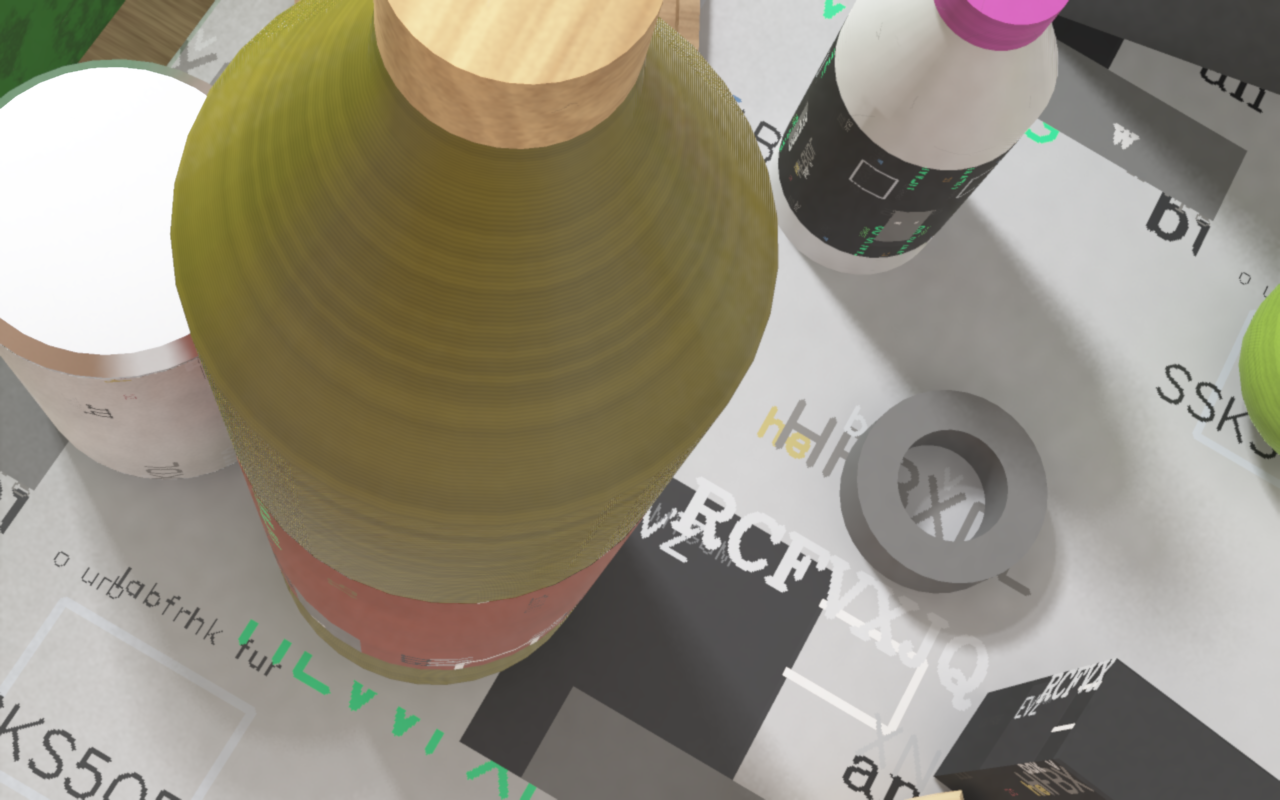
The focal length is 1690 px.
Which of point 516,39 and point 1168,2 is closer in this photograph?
point 516,39

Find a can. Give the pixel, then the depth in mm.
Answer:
[104,266], 360 mm

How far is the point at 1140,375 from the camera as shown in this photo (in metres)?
0.509

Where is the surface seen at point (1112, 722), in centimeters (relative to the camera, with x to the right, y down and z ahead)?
(10.8, 7.4, 38.6)

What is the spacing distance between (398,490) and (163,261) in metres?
0.156

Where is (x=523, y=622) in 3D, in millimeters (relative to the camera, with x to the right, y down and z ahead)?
(-25, 47, 355)

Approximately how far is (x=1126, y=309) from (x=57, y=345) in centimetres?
31.5

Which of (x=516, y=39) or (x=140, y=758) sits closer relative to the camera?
(x=516, y=39)

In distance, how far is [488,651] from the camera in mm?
390

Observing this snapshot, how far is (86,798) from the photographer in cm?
43.5

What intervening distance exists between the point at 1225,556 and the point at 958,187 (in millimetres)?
147

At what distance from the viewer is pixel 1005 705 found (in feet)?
1.476

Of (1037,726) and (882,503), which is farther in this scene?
(882,503)

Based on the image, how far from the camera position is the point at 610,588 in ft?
1.538

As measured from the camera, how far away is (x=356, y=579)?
0.996ft

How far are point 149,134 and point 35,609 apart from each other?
147mm

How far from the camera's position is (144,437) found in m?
0.409

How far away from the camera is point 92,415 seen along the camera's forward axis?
391 millimetres
